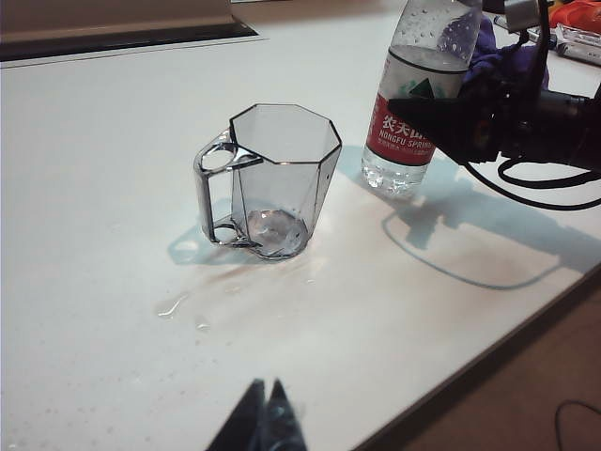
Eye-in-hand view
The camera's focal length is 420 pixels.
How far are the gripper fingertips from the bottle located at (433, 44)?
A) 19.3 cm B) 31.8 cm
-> B) 31.8 cm
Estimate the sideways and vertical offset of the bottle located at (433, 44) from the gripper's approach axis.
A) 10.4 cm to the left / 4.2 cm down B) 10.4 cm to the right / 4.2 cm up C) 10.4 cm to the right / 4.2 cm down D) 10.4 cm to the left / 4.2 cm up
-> B) 10.4 cm to the right / 4.2 cm up
